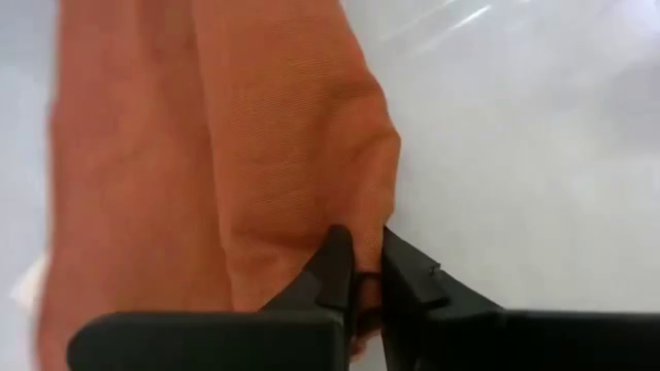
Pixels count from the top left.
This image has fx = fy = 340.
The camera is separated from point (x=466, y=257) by 0.106 m.
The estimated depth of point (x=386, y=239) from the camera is 0.095 m.
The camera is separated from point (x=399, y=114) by 0.120 m.
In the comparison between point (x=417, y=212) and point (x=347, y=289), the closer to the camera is point (x=347, y=289).
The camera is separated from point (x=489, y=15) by 0.127 m.
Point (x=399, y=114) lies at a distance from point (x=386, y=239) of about 0.049 m.
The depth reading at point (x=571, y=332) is 0.035 m.
